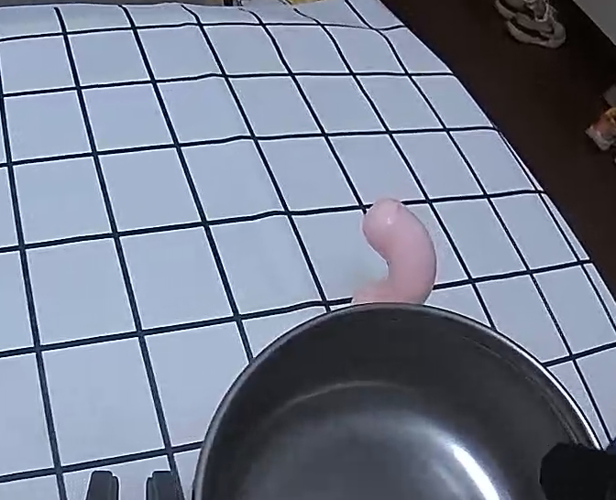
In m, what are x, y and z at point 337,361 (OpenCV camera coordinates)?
(0.008, 0.028, 0.177)

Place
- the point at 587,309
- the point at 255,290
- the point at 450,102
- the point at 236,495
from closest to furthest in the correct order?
the point at 236,495 → the point at 255,290 → the point at 587,309 → the point at 450,102

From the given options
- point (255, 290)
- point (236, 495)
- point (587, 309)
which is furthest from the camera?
point (587, 309)

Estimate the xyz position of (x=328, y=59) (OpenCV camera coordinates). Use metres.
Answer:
(0.015, -0.107, 0.380)

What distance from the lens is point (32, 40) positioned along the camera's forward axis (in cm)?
33.0

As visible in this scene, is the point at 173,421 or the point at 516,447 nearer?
the point at 516,447

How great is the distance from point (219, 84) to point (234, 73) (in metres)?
0.013

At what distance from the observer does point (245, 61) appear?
35.8 centimetres

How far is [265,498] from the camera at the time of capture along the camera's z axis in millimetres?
164

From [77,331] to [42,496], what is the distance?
6.4 centimetres

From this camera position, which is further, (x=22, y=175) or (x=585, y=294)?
(x=585, y=294)

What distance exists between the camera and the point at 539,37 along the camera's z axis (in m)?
2.034

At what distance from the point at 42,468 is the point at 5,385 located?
0.033 metres

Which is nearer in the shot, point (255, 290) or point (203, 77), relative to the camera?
point (255, 290)

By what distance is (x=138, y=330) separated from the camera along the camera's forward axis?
24.4cm

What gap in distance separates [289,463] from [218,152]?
0.176m

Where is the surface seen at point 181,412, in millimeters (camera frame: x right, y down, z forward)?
(-43, 56, 229)

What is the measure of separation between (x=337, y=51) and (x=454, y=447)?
267mm

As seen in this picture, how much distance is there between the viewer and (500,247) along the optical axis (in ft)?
1.069

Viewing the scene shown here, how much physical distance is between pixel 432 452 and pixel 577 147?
1765mm

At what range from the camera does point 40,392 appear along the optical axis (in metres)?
0.217

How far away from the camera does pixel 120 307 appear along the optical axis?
0.247 m

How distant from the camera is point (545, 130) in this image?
1.762 m
